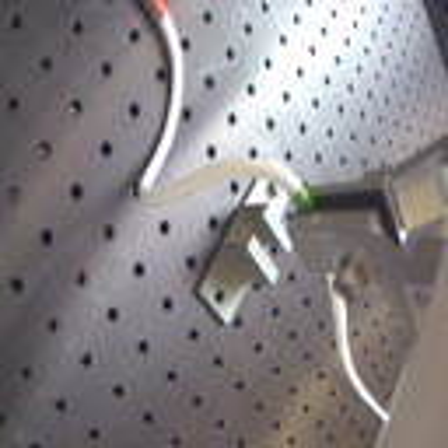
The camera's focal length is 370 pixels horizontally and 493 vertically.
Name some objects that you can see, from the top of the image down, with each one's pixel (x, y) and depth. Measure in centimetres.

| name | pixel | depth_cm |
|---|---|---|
| white cable | [166, 145] | 20.7 |
| silver metal bracket | [243, 257] | 22.2 |

